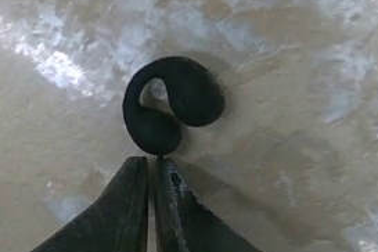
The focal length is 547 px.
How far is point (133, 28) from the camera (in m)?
0.15
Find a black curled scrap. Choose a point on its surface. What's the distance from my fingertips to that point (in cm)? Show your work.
Where the fingertips would meet: pixel (149, 169), depth ≈ 14.9 cm
Black curled scrap: pixel (172, 105), depth ≈ 14.4 cm
Ahead = object depth - fingertip depth = 14.4 - 14.9 = -0.5 cm
Right of the fingertips ≈ 0.6 cm
Down from the fingertips ≈ -1.7 cm
Straight-line distance = sqrt(ahead^2 + right^2 + down^2) = sqrt((-0.5)^2 + 0.6^2 + (-1.7)^2) = 1.9 cm
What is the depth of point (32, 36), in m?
0.15
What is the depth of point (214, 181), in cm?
15.0
